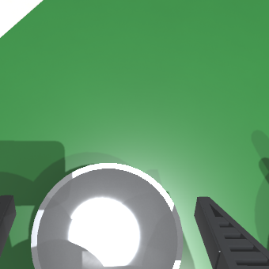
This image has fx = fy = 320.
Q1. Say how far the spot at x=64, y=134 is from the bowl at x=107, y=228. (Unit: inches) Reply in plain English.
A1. My estimate is 2.5 inches.

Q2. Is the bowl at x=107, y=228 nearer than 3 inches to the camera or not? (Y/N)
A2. N

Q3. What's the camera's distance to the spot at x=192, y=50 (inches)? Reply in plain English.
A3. Its depth is about 8.9 inches.

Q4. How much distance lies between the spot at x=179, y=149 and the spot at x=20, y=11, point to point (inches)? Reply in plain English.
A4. Around 5.6 inches, point to point.

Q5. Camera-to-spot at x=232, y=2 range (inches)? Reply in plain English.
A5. 9.4 inches from the camera.

